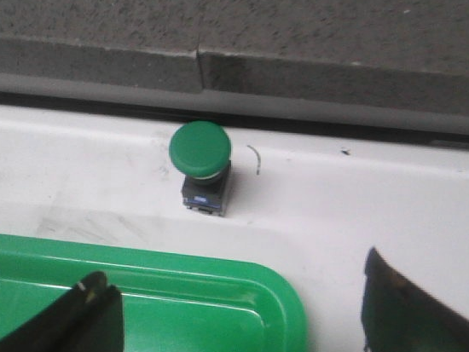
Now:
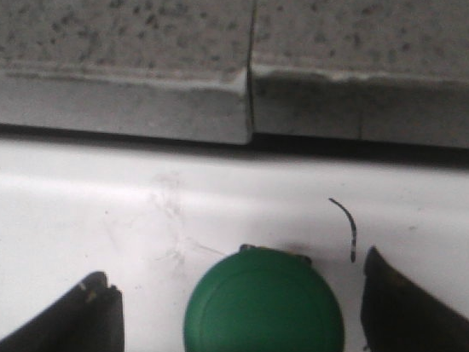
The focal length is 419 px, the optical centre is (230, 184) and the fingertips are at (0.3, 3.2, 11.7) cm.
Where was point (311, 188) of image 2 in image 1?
[238, 140]
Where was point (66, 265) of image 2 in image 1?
[104, 172]
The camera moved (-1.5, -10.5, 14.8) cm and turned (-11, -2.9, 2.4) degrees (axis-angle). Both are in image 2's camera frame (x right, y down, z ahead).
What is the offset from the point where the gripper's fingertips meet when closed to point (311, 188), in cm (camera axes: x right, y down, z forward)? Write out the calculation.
In image 1: (238, 140)
Lens distortion: small
Without the rotation = (238, 140) rotated by (11, 2.9, -2.4) degrees = (256, 55)
Shift in y = 55 − 188 = -133 px
Pixels from centre = 55 − 184 = -129 px
Depth = (focal length × move down − pixels from centre × move ahead) / shift = (419 × (-10.5) − (-129) × 14.8) / (-133) = (-4399.5 − (-1909.2)) / (-133) = -2490.3 / (-133) = 18.7 cm
Right of the camera = (x − centre x) × depth / focal length = (311 − 230) × 18.7 / 419 = 3.6 cm
Down from the camera = (y − centre y) × depth / focal length = (188 − 184) × 18.7 / 419 = 0.2 cm
Offset = (right, down, depth) − fingertips = (3.6, 0.2, 18.7) − (0.3, 3.2, 11.7) = (3.3, -3.0, 7.0) cm
Between the fingers? no
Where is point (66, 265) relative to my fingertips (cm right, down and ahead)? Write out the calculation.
In image 1: (104, 172)
Lens distortion: small
Without the rotation = (104, 172) rotated by (11, 2.9, -2.4) degrees = (122, 96)
Shift in y = 96 − 265 = -169 px
Pixels from centre = 96 − 184 = -88 px
Depth = (focal length × move down − pixels from centre × move ahead) / shift = (419 × (-10.5) − (-88) × 14.8) / (-169) = (-4399.5 − (-1302.4)) / (-169) = -3097.1 / (-169) = 18.3 cm
Right of the camera = (x − centre x) × depth / focal length = (66 − 230) × 18.3 / 419 = -7.2 cm
Down from the camera = (y − centre y) × depth / focal length = (265 − 184) × 18.3 / 419 = 3.5 cm
Offset = (right, down, depth) − fingertips = (-7.2, 3.5, 18.3) − (0.3, 3.2, 11.7) = (-7.5, 0.3, 6.6) cm
Between the fingers? no
